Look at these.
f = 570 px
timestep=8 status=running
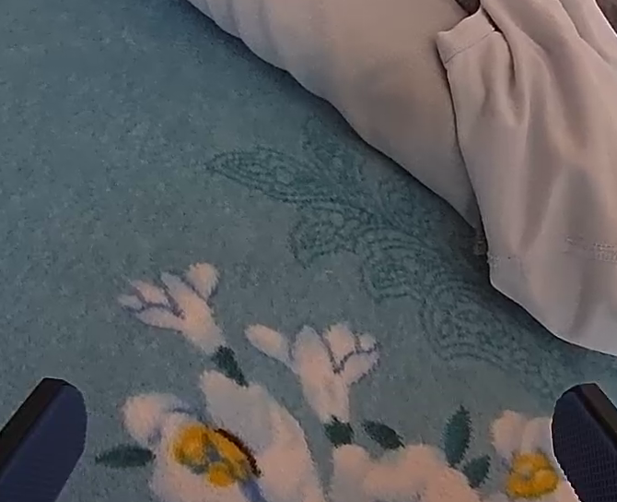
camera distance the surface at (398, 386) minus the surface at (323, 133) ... -3.9 cm
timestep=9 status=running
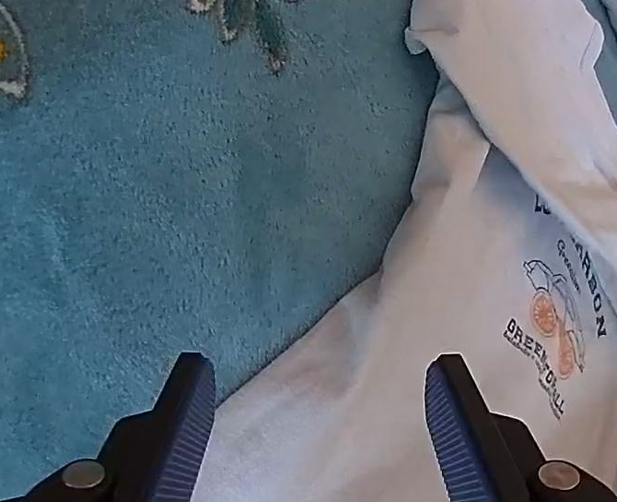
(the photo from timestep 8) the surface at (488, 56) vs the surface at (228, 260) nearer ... the surface at (228, 260)
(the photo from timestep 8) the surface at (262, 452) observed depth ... 16.8 cm
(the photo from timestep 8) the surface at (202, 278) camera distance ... 18.5 cm
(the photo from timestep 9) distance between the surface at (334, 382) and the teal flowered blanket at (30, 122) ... 11.7 cm
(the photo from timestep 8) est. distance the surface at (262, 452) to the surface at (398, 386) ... 5.9 cm
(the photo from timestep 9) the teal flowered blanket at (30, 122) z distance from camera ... 13.2 cm
